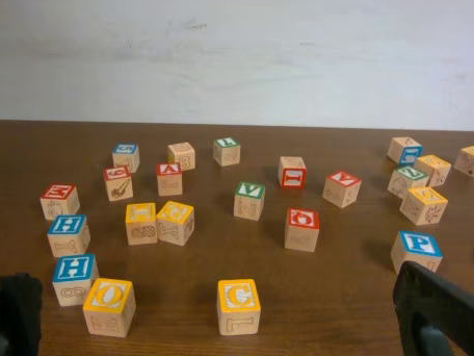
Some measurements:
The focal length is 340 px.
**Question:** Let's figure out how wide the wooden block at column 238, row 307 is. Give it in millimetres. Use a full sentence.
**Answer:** Side to side, the width of the wooden block at column 238, row 307 is about 32 mm.

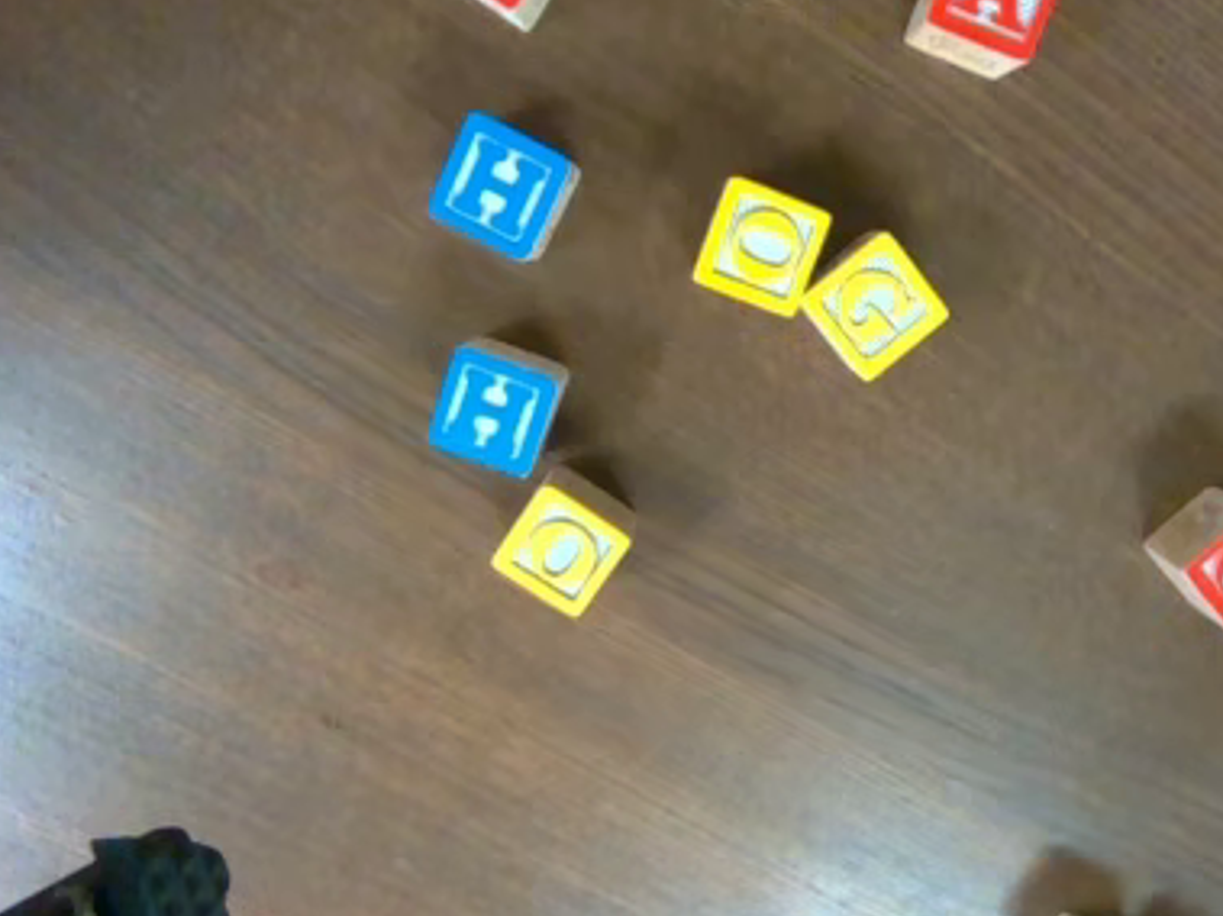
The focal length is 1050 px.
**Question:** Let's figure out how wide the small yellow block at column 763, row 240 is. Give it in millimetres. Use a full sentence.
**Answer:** Side to side, the width of the small yellow block at column 763, row 240 is about 30 mm.

